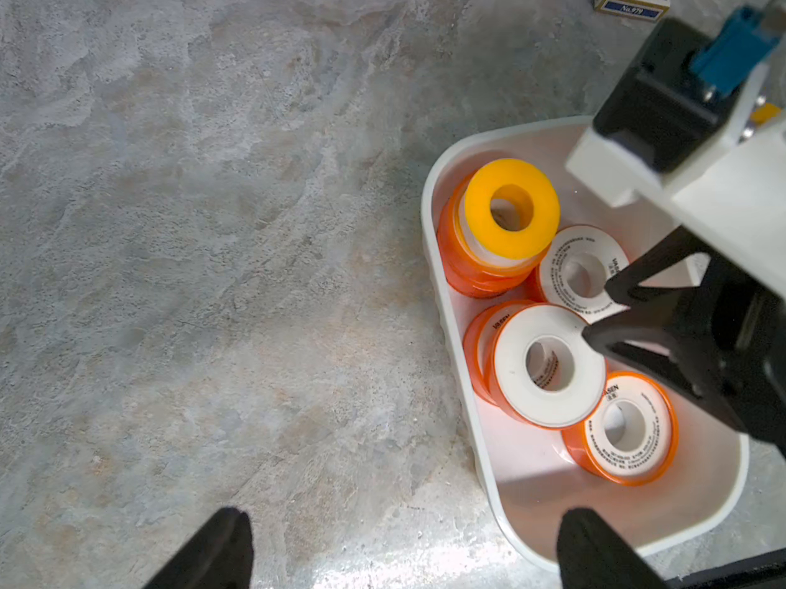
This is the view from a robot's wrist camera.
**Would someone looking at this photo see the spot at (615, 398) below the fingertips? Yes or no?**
no

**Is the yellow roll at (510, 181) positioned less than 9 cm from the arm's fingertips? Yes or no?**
no

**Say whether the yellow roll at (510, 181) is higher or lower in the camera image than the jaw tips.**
higher

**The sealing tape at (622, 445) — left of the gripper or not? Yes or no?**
no

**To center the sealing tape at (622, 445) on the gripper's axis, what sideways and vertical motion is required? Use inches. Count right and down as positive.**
[5.8, 5.2]

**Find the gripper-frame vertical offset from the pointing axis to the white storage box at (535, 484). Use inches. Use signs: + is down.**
6.1

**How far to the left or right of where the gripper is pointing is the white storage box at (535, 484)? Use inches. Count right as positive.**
3.5

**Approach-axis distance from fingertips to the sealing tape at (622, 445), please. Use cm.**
14.7

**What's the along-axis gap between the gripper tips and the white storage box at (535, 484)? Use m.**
0.137

